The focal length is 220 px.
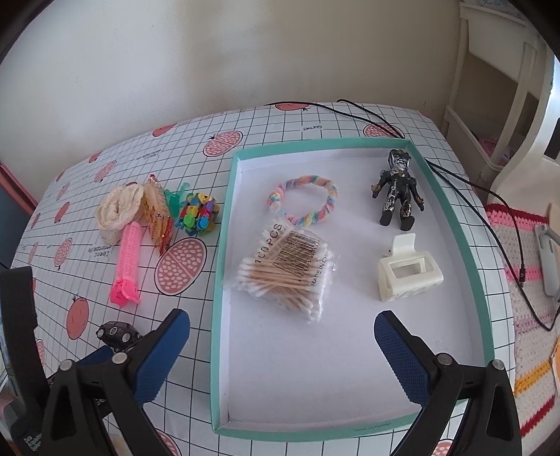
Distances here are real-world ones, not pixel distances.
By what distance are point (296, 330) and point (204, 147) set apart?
1.031 ft

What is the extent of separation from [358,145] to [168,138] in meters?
0.370

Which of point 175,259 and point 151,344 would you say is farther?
point 175,259

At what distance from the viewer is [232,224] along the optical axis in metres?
0.230

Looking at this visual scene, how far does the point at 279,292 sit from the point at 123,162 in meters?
0.472

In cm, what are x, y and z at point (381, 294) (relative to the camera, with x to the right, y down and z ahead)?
(8.7, 5.5, 17.0)

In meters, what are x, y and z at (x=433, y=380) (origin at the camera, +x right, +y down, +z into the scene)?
(0.053, 0.050, 0.048)

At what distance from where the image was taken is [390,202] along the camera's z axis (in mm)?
202

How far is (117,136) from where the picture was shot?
1.687ft

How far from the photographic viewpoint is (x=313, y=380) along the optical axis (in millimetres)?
146

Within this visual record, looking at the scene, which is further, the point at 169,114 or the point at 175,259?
the point at 169,114

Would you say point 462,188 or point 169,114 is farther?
point 169,114

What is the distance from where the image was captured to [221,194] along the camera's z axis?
27.1 centimetres

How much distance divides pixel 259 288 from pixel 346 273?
79 millimetres

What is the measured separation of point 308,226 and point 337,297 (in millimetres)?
76

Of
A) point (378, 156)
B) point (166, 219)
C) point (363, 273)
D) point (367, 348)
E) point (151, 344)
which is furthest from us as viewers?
point (378, 156)

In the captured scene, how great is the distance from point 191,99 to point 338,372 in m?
0.582

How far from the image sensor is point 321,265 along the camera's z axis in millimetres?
164

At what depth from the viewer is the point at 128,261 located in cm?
21.3

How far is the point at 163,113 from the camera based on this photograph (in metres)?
0.471

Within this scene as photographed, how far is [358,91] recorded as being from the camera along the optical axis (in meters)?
0.391

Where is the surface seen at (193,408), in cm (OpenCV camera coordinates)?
(-7.8, 16.1, 14.0)

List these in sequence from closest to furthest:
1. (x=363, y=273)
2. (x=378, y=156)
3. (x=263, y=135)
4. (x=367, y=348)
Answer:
(x=367, y=348) < (x=363, y=273) < (x=378, y=156) < (x=263, y=135)
